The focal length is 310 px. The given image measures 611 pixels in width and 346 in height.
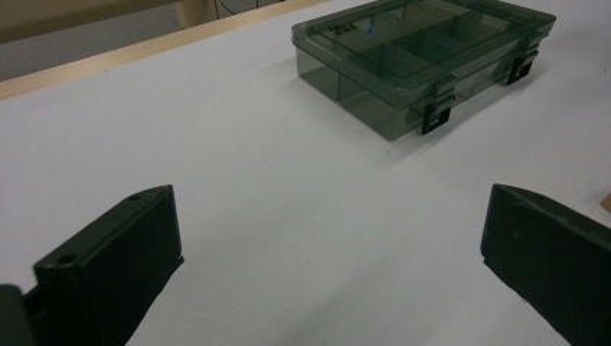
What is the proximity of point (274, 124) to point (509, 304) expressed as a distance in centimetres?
19.4

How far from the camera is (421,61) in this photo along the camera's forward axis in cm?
23.7

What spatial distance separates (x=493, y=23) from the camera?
30.8cm

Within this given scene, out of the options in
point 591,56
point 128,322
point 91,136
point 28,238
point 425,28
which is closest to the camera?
point 128,322

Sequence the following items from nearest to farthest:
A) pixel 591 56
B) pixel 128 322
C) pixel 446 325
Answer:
pixel 128 322 → pixel 446 325 → pixel 591 56

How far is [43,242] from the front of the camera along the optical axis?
0.598 ft

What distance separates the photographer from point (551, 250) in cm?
6.9

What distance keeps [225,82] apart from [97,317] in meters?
0.27

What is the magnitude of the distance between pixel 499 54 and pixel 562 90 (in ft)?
0.29

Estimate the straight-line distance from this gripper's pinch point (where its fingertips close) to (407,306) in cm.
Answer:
8.2

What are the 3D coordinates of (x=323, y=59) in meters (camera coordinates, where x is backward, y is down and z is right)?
(-0.255, -0.093, 0.015)

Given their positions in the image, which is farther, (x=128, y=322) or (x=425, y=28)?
(x=425, y=28)

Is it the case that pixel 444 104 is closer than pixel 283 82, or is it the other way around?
pixel 444 104

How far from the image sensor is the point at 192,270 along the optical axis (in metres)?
0.17

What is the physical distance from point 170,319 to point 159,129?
0.520ft

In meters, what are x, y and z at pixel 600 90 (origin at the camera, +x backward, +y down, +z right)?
(-0.284, -0.076, 0.269)

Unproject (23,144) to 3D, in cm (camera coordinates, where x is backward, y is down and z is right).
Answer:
(-24.4, -2.3, -22.1)

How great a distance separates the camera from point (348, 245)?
179 mm

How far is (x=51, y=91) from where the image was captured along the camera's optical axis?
29.8 centimetres

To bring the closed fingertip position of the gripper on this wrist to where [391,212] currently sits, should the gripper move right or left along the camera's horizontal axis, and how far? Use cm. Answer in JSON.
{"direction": "right", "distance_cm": 4.4}

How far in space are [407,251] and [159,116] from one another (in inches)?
8.84

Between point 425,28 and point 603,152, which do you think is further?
point 425,28

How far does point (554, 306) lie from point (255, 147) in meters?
0.20

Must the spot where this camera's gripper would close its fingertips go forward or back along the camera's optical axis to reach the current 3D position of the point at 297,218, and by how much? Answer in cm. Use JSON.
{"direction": "forward", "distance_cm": 7.9}

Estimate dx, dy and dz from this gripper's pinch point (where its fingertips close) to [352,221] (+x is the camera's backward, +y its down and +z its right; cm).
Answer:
(-7.7, 2.2, 1.9)

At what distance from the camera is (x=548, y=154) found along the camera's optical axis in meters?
0.23

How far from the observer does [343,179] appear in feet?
0.70
